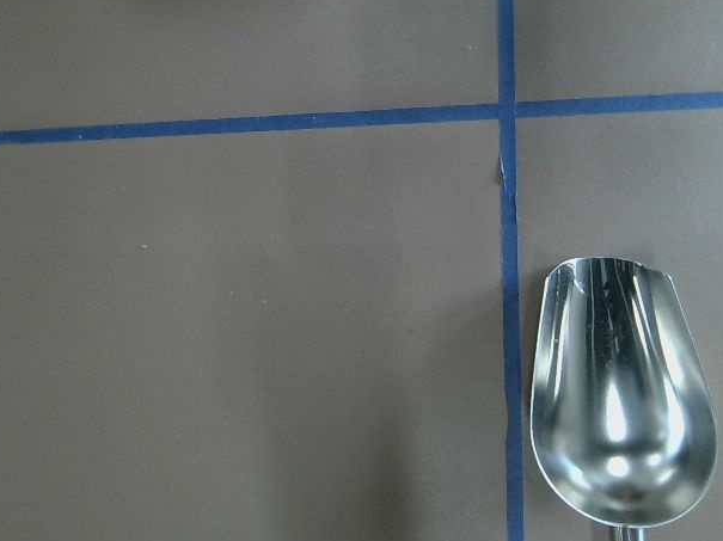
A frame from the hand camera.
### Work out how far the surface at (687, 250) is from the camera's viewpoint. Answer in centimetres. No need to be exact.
33cm

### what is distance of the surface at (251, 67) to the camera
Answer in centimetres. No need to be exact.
37cm

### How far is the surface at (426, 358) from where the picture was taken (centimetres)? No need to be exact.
35cm

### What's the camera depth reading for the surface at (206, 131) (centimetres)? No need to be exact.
37cm

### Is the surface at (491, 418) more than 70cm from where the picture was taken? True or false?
false

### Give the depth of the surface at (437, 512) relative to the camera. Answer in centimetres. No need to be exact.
35cm

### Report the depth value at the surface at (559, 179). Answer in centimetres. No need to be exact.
34cm

